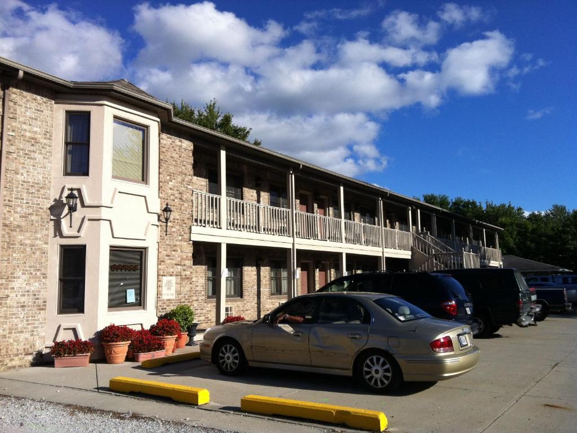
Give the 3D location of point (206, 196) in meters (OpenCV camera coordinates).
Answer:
(-2.37, -0.57, 14.39)

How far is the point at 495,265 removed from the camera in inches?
1398

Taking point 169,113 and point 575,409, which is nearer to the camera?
point 575,409

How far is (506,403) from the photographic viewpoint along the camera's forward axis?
659cm

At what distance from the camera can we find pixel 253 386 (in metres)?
7.89

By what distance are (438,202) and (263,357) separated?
64039mm

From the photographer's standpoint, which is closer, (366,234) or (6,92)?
(6,92)

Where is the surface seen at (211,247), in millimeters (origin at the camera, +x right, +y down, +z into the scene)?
(-2478, 981, 16003)

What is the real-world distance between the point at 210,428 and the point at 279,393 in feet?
5.92

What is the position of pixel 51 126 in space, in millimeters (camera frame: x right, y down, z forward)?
(-5133, -1946, 10787)

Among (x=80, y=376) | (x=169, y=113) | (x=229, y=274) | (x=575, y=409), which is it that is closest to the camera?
(x=575, y=409)

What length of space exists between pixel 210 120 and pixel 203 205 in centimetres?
2105

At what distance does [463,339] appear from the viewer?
7.32 metres

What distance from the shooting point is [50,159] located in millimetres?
10701

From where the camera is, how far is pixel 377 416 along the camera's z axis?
554 centimetres

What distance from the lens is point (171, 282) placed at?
12894mm

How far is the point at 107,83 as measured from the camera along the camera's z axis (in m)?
11.1

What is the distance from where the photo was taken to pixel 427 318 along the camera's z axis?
7.83 metres

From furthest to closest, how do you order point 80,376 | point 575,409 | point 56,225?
point 56,225 → point 80,376 → point 575,409

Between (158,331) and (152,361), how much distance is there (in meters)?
1.55

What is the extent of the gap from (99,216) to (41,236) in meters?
1.21

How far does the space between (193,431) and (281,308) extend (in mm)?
3027

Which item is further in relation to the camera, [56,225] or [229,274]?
[229,274]
